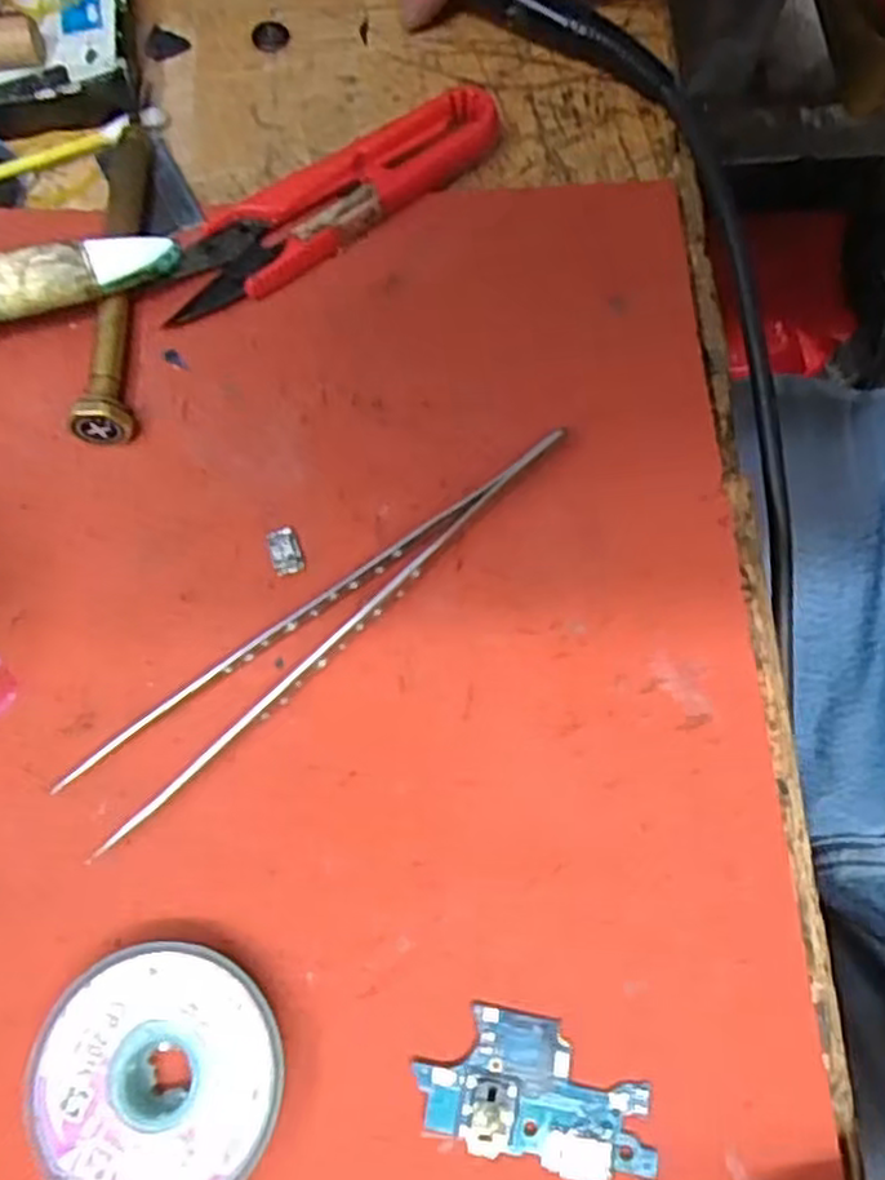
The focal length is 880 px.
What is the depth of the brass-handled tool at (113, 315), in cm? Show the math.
Opposite edges: (132, 124), (113, 445)
True size across the line of sight: about 8.0 cm
Apparent size = sqrt((132 - 113)^2 + (445 - 124)^2) = 322 px
Depth = focal length * true size / apparent size = 880 * 8.0 / 322 = 21.9 cm
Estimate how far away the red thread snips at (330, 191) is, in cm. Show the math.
Opposite edges: (167, 282), (498, 108)
True size across the line of sight: about 9.6 cm
Apparent size = sqrt((498 - 167)^2 + (282 - 108)^2) = 374 px
Depth = focal length * true size / apparent size = 880 * 9.6 / 374 = 22.6 cm
